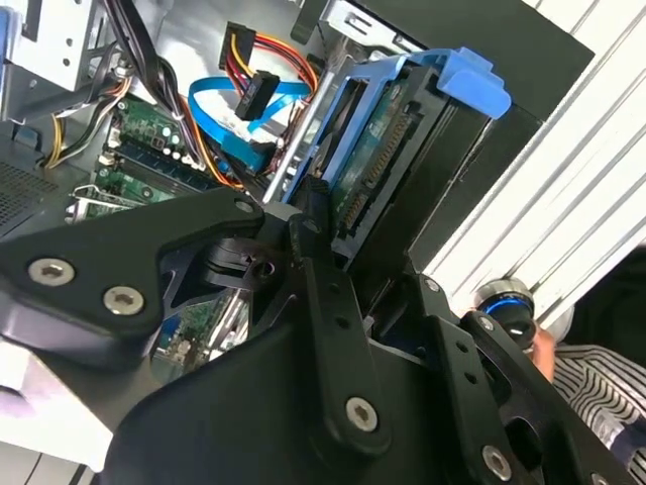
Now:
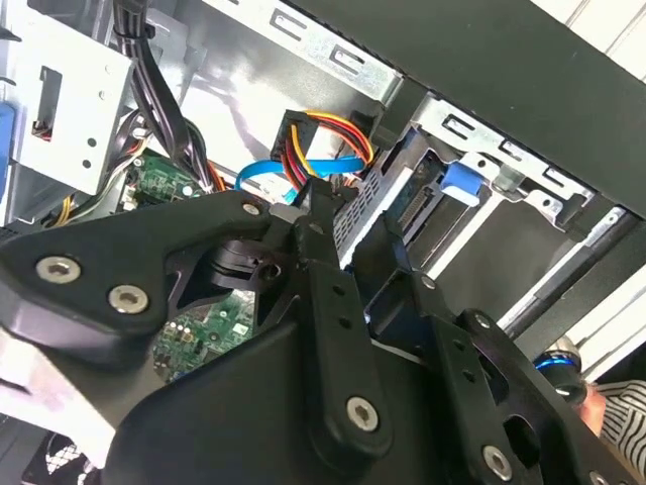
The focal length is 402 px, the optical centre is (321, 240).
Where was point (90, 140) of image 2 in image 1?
[68, 40]
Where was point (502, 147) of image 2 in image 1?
[395, 41]
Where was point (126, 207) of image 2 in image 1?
[112, 146]
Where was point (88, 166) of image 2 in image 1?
[67, 64]
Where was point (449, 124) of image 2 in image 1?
[351, 21]
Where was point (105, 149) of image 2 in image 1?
[80, 49]
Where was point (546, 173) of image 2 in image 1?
hidden
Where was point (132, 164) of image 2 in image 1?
[116, 106]
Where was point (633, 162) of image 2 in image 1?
[499, 52]
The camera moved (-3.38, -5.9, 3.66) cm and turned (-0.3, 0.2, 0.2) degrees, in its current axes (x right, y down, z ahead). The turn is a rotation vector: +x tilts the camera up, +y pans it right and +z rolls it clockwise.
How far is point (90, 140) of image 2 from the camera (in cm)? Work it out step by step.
In image 1: (68, 40)
Lens distortion: small
With the camera's turn undone = (68, 40) rotated by (0.3, -0.2, -0.2) degrees = (65, 38)
Disparity in y = 38 − 140 = -102 px
Pixels from centre = 38 − 240 = -202 px
Depth = (focal length × move down − pixels from centre × move ahead) ÷ disparity = (402 × (-5.9) − (-202) × 3.66) ÷ (-102) = (-2371.8 − (-739.32)) ÷ (-102) = -1632.48 ÷ (-102) = 16.0 cm
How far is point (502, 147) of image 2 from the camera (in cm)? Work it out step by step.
In image 1: (395, 41)
Lens distortion: small
With the camera's turn undone = (395, 41) rotated by (0.3, -0.2, -0.2) degrees = (393, 38)
Disparity in x = 393 − 502 = -109 px
Pixels from centre = 393 − 321 = 72 px
Depth = (focal length × move right − pixels from centre × move ahead) ÷ disparity = (402 × (-3.38) − 72 × 3.66) ÷ (-109) = (-1358.76 − 263.52) ÷ (-109) = -1622.28 ÷ (-109) = 14.9 cm
